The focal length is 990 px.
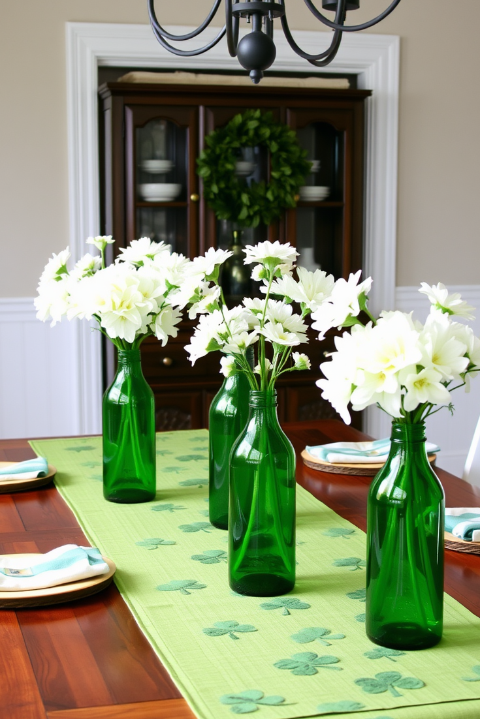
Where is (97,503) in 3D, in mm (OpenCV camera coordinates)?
(-270, 273, 1881)

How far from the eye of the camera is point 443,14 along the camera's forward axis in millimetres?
4608

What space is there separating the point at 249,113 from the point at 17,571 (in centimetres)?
298

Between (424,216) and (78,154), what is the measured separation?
1.63 m

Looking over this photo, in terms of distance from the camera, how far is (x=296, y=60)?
440 cm

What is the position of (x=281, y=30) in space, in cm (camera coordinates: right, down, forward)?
(18, -147, 447)

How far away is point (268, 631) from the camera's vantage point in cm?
125

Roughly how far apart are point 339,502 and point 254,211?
2.38 m

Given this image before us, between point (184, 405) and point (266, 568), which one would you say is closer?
point (266, 568)

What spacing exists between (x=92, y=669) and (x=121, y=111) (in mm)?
3153

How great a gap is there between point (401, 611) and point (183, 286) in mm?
603

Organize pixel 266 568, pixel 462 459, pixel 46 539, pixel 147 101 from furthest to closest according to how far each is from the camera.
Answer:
pixel 462 459 > pixel 147 101 > pixel 46 539 > pixel 266 568

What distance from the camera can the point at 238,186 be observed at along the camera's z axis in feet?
13.6

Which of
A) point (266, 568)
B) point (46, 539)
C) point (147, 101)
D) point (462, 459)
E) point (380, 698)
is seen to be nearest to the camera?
point (380, 698)

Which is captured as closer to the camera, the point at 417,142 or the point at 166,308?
the point at 166,308

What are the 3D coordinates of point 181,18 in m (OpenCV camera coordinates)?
(-0.25, -1.46, 4.29)

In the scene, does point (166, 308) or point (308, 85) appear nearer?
point (166, 308)

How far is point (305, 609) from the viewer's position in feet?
4.39

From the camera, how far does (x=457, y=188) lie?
472 cm

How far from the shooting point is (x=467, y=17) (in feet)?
15.2

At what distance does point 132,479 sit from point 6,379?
251cm

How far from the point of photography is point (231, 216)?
13.6 ft

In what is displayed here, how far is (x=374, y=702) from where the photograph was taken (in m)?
1.05
